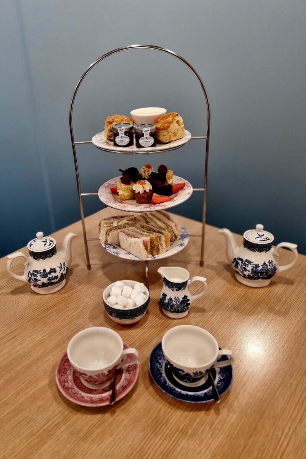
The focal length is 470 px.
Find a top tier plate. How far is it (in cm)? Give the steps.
Position in the image: (135, 150)
Opposite edges: (94, 145), (190, 138)
Size in pixels = sqrt((190 - 94)**2 + (145 - 138)**2) = 96 px
Physical size ~ 18.3 cm
Depth = focal length * physical size / size in pixels = 470 * 18.3 / 96 = 89.6 cm
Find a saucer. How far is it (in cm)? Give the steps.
Position in the image: (182, 390)
Opposite edges: (148, 370), (228, 388)
Size in pixels = sqrt((228 - 148)**2 + (388 - 370)**2) = 82 px
Physical size ~ 13.4 cm
Depth = focal length * physical size / size in pixels = 470 * 13.4 / 82 = 76.8 cm
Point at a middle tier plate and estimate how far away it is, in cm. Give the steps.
Position in the image: (142, 207)
Opposite edges: (99, 198), (191, 193)
Size in pixels = sqrt((191 - 99)**2 + (198 - 193)**2) = 92 px
Physical size ~ 18.8 cm
Depth = focal length * physical size / size in pixels = 470 * 18.8 / 92 = 96.0 cm
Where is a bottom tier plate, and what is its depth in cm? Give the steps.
Position in the image: (167, 253)
Opposite edges: (107, 251), (188, 243)
Size in pixels = sqrt((188 - 107)**2 + (251 - 243)**2) = 81 px
Physical size ~ 16.9 cm
Depth = focal length * physical size / size in pixels = 470 * 16.9 / 81 = 98.1 cm
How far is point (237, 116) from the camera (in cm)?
124.3
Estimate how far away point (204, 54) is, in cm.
120.4
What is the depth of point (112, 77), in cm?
130.4
